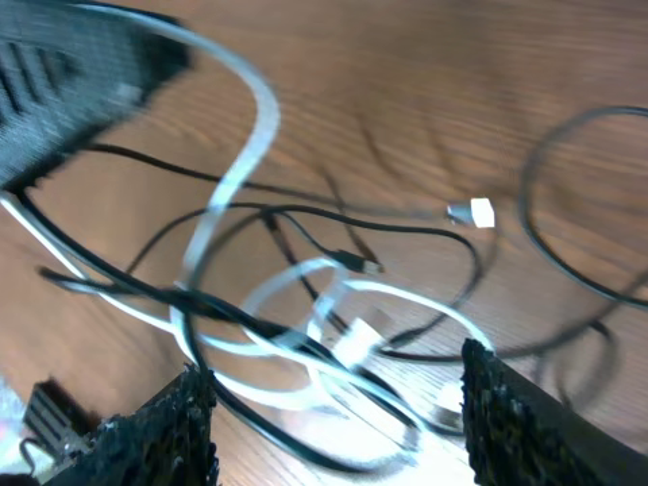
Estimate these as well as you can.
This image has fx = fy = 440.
Is pixel (443,458) farther from the camera than pixel (251,176), or is it the other way around?
Pixel (251,176)
Of pixel (76,380) and pixel (315,245), which is a longer way from the camera?
Pixel (76,380)
What's the distance between pixel (137,328) and pixel (115,369)?
6.5 centimeters
Is pixel (459,339) or pixel (137,328) the nearer one?
Pixel (459,339)
From where this photo was taken, how far away is pixel (115,369)?
55.1 centimeters
Quick check: how far is pixel (251,176) from pixel (315,245)?
11.4 centimeters
Quick check: how far is pixel (459,339) from pixel (76,380)?
51.4 centimeters
